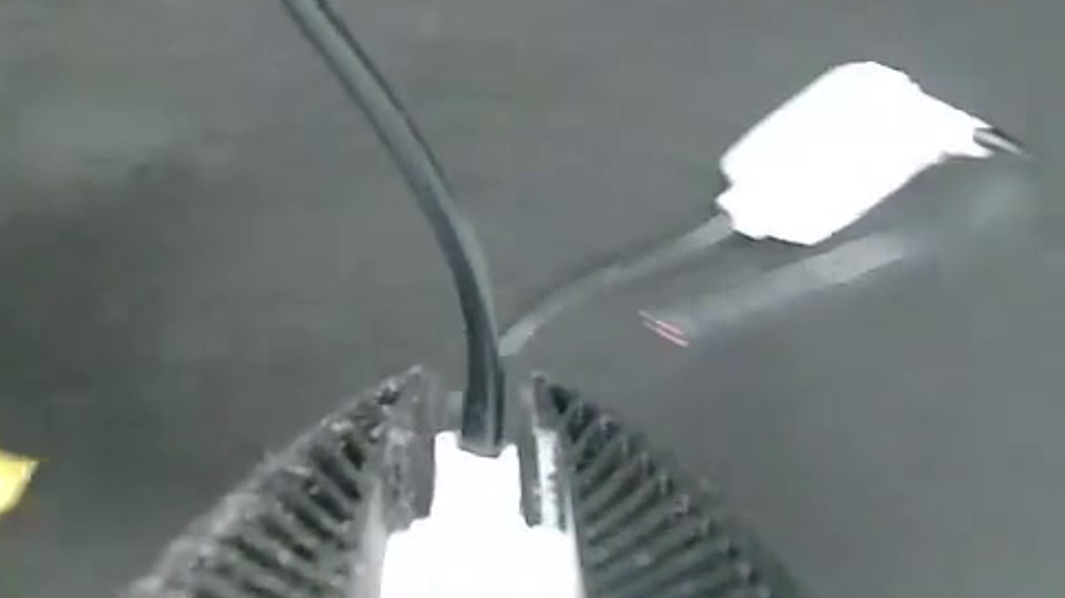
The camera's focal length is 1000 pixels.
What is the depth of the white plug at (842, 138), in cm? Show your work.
Physical size ≈ 4.2 cm
Opposite edges: (813, 81), (876, 202)
Size in pixels = √((876 − 813)² + (202 − 81)²) = 136 px
Distance from the camera = focal length × physical size ÷ size in pixels = 1000 × 4.2 ÷ 136 = 30.9 cm
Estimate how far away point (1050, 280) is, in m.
0.33
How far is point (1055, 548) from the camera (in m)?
0.34
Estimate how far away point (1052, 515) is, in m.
0.34
